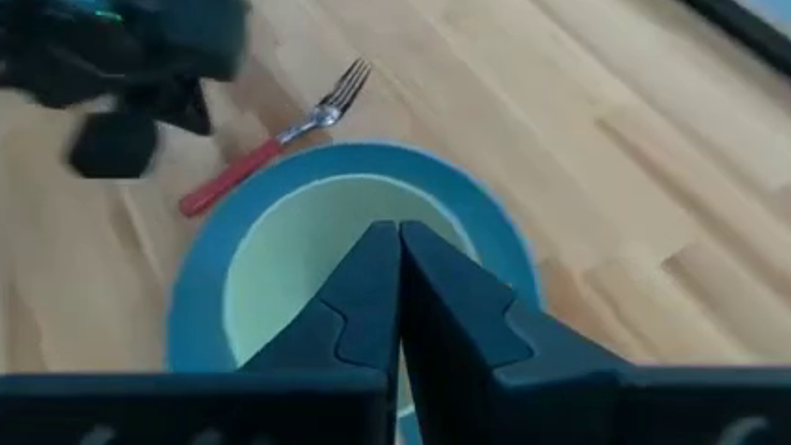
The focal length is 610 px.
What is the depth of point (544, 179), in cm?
46.0
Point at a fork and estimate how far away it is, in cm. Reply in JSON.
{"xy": [335, 103], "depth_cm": 52.8}
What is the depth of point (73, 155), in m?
0.400
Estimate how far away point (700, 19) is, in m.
0.517
